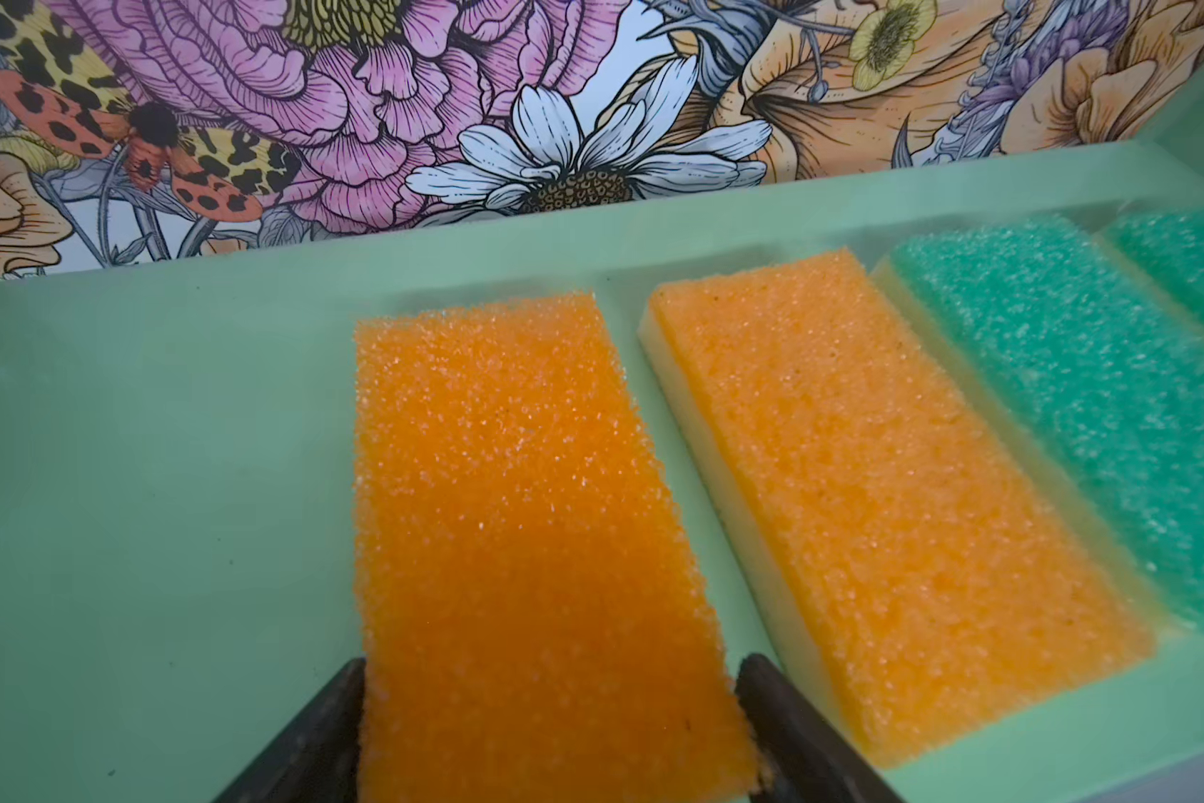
Prompt: Tell me the width of the orange-topped sponge seen at (940, 604) in the real world.
Response: 0.073 m

Prompt: Give the depth of the top-tier green sponge seen at (1058, 370) relative to the camera.
Response: 0.135 m

Prompt: Please tell me the depth of the orange-topped sponge seen at (940, 604) as seen from the camera.
Response: 0.103 m

Prompt: Give me the direct distance from the orange-topped sponge seen at (940, 604) to the top-tier green sponge seen at (1058, 370).
Response: 0.083 m

